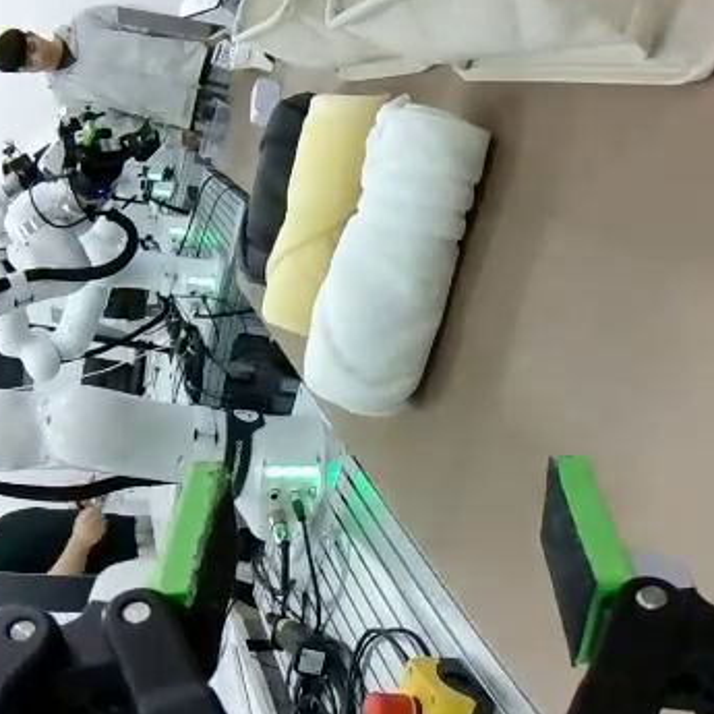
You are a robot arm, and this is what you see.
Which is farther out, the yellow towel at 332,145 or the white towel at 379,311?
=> The yellow towel.
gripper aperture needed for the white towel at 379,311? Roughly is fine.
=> ~8 centimetres.
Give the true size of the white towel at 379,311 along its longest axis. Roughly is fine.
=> ~20 centimetres.
